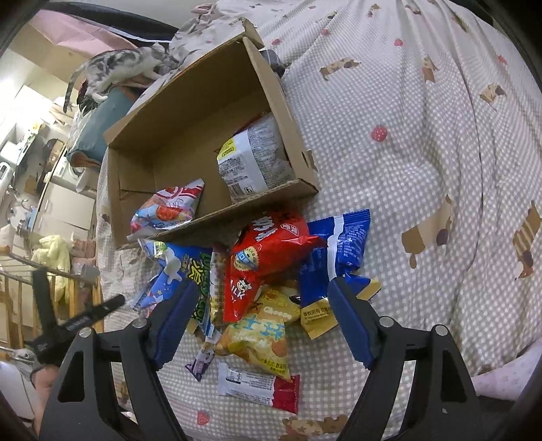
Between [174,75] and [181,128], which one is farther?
[174,75]

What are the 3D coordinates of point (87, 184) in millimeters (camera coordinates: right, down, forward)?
(-865, -203, 745)

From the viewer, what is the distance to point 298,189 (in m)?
0.17

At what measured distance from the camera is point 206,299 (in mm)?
208

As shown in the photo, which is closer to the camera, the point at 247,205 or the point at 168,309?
the point at 168,309

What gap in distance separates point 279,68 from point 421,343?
1.192 feet

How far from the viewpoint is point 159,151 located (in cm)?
34.1

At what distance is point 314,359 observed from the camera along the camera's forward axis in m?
0.17

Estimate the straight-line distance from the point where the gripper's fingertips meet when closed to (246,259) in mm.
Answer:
32

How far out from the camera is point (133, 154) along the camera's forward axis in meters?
0.31

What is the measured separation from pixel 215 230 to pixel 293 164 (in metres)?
0.16

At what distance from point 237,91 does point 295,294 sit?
0.27 m

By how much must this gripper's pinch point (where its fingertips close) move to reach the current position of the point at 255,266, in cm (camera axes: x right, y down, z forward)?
(-0.6, -0.6, 2.6)

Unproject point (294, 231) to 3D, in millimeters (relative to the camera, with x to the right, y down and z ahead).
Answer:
(25, 4, 162)

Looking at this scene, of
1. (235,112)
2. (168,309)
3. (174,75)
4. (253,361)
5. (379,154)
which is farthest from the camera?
(174,75)

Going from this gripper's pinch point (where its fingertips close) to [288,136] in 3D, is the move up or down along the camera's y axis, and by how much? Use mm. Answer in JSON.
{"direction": "up", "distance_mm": 109}

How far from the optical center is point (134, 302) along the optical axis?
0.19 meters

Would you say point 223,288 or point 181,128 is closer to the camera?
point 223,288

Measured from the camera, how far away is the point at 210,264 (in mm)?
215

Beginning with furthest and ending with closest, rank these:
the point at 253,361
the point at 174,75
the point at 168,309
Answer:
the point at 174,75 > the point at 253,361 > the point at 168,309

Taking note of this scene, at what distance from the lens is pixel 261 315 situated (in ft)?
0.55

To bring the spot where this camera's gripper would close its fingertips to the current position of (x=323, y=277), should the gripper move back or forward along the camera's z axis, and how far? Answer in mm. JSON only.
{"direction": "forward", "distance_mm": 29}

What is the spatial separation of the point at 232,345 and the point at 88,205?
2.93m

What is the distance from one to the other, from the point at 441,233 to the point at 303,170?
0.14m

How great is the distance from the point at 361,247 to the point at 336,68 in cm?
28.5

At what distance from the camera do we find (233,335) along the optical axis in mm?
164

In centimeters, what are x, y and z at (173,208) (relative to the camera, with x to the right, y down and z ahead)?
(-11.5, -2.3, 25.2)
